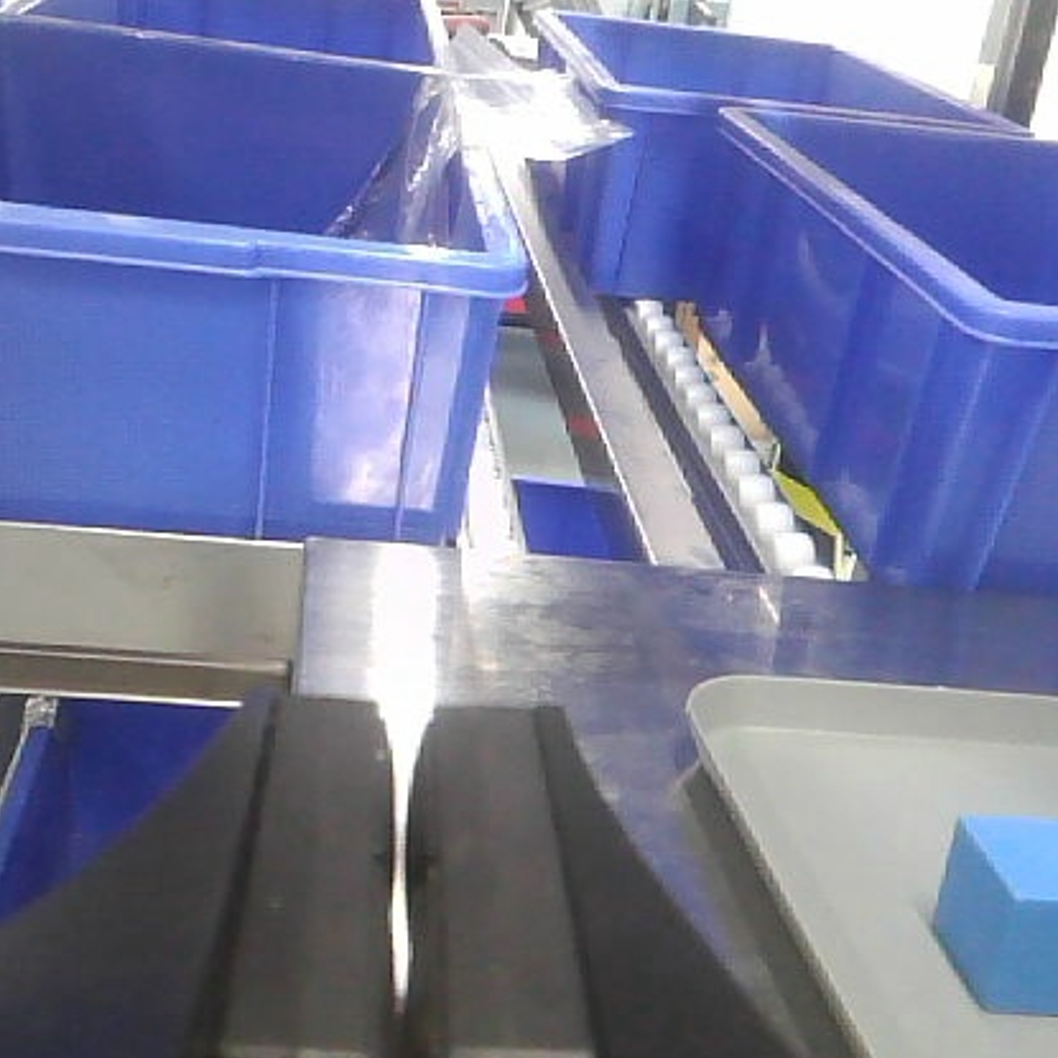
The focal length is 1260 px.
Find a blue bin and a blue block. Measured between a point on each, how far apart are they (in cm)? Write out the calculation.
Blue bin: pixel (47, 284), depth ≈ 53.2 cm
Blue block: pixel (1038, 913), depth ≈ 30.7 cm
Offset in the image plane ≈ 35.2 cm
Depth offset = 53.2 - 30.7 = 22.5 cm
Distance = sqrt(offset in the image plane^2 + depth offset^2) = sqrt(35.2^2 + 22.5^2) = 41.8 cm
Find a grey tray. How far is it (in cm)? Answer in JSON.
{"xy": [847, 781], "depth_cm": 41.2}
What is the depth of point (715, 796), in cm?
40.9
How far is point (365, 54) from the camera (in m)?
1.346
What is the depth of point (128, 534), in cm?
58.8
